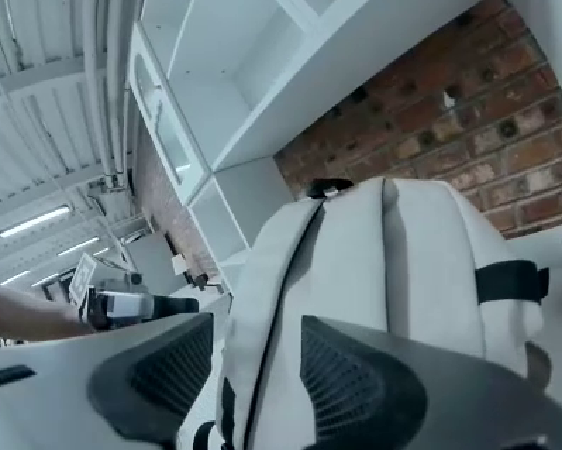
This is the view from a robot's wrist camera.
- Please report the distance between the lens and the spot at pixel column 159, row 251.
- 243.1 cm.
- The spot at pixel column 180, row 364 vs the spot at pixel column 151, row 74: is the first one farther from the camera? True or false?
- False.
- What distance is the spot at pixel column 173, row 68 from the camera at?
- 45.8 cm.
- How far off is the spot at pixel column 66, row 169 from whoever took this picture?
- 212.0 cm.
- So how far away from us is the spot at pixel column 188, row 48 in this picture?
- 41.8 cm.
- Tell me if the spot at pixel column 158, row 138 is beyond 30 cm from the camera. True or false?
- True.
